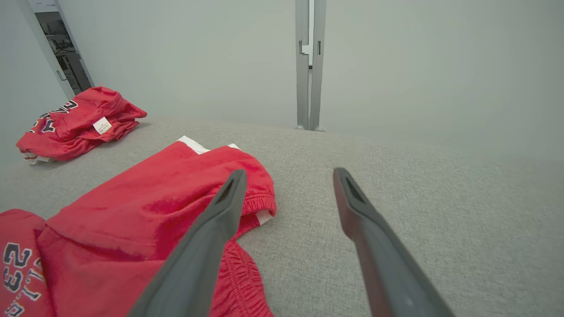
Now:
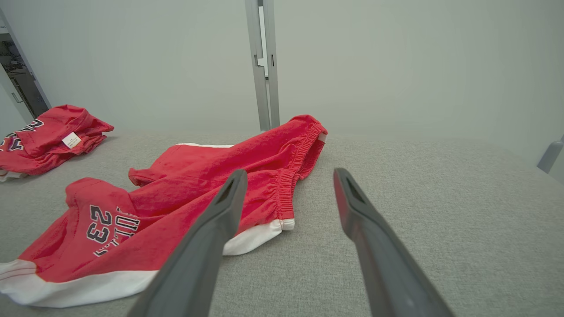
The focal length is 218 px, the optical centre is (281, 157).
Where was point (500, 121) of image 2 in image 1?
out of view
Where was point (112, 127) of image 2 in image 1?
[145, 113]
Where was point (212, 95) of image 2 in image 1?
[249, 84]
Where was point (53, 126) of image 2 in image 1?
[86, 109]
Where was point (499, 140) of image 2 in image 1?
out of view
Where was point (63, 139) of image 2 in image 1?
[94, 123]
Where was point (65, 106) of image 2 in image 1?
[100, 88]
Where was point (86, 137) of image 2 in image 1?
[117, 123]
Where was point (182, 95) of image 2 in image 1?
[219, 82]
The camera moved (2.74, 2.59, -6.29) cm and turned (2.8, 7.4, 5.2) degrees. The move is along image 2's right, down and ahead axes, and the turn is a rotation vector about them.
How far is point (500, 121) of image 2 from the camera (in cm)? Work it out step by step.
In image 1: out of view, so can't triangulate
Depth ≈ 66.6 cm
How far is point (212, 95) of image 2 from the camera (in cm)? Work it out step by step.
In image 1: (249, 84)
Lens distortion: small
With the camera's turn undone = (249, 84) rotated by (-2.8, -7.4, -5.2) degrees = (214, 98)
Parallax in y = 98 − 95 = 3 px, too small to triangulate
Depth ≈ 78.0 cm
